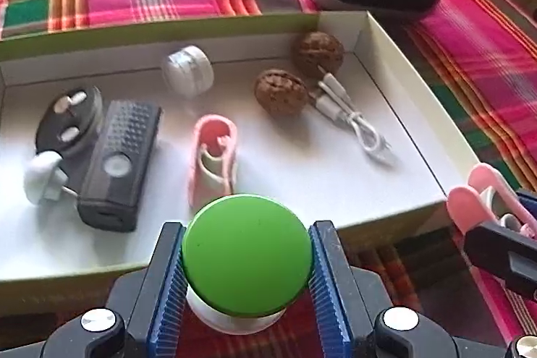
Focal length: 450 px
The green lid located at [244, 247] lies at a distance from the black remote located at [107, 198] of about 9.1 centimeters.
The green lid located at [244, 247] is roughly 3.2 centimeters across.
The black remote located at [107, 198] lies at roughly 17.7 centimeters from the camera.
